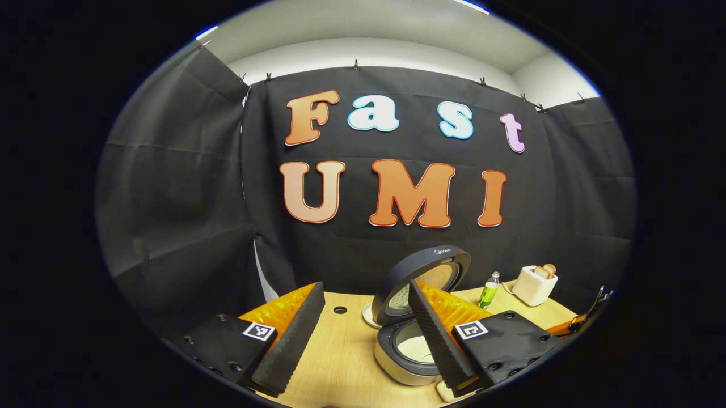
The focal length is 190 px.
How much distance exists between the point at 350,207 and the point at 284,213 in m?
0.37

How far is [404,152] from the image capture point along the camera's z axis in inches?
29.51

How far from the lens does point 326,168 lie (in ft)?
2.59

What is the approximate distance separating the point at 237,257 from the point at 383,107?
109.9cm

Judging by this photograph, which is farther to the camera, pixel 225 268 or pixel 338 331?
pixel 225 268

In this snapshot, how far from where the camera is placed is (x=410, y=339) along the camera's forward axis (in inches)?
14.54

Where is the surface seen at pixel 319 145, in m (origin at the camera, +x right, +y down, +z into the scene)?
(-0.199, -0.330, 0.781)

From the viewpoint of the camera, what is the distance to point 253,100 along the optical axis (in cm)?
75.0

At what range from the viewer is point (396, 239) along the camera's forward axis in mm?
799

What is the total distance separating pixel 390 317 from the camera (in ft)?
1.15

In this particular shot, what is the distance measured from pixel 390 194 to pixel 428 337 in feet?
2.34

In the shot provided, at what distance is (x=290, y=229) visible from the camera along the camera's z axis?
2.904ft

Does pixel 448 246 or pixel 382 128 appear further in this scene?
pixel 382 128

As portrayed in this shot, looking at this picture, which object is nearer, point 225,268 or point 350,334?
point 350,334

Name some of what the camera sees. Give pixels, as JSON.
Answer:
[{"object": "round silver-and-black rice cooker", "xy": [404, 354]}, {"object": "light wooden table", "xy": [340, 362]}]

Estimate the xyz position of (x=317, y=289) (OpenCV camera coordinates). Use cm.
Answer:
(-3.7, 7.7, 13.5)

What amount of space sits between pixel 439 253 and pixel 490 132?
0.85m

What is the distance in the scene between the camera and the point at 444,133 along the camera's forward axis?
720mm
